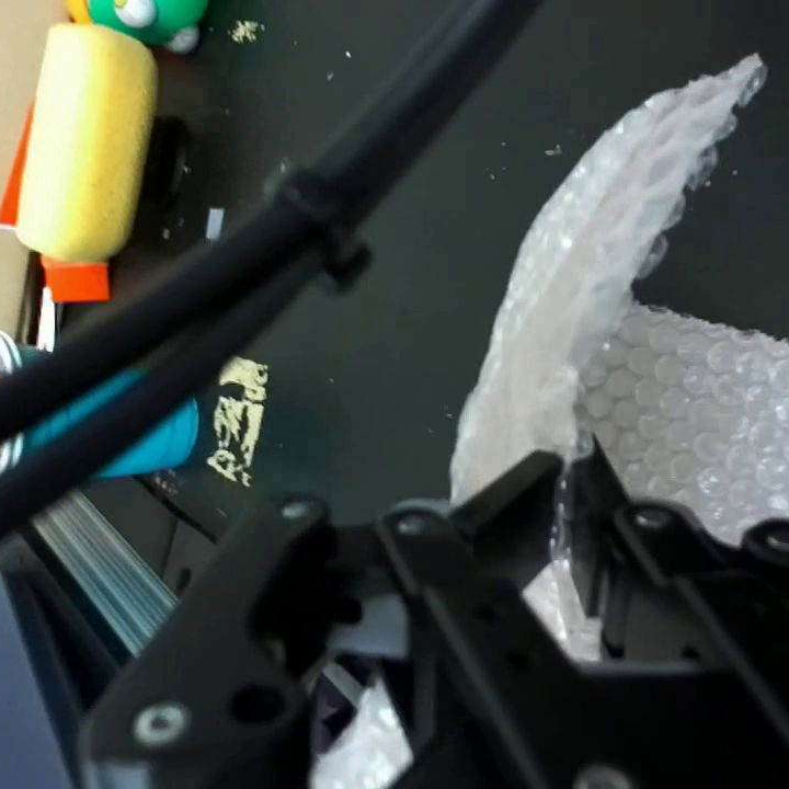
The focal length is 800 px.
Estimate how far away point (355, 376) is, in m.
0.428
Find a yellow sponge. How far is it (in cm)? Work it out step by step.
Location: (95, 94)
Edge pixels: (31, 134), (144, 154)
Size in the image = sqrt((144 - 31)^2 + (154 - 134)^2) = 115 px
Real size: about 7.7 cm
Depth = focal length * real size / size in the image = 800 * 7.7 / 115 = 53.6 cm
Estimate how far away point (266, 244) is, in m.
0.126
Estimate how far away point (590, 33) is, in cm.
33.8
